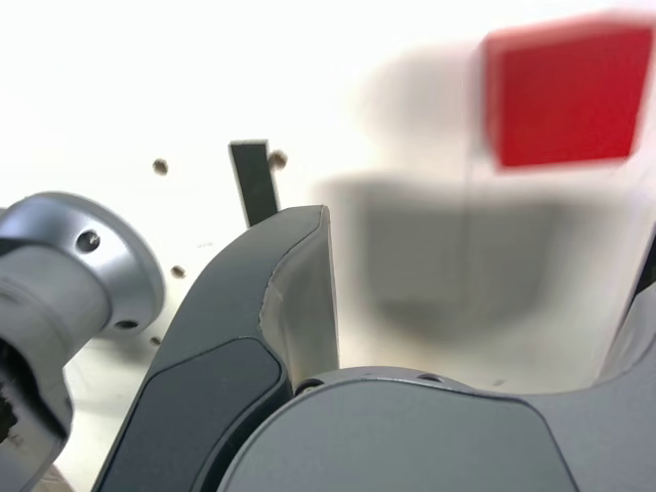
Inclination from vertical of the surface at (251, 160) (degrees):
89°
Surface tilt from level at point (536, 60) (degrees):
2°
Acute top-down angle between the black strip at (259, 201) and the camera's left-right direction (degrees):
83°
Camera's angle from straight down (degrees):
33°
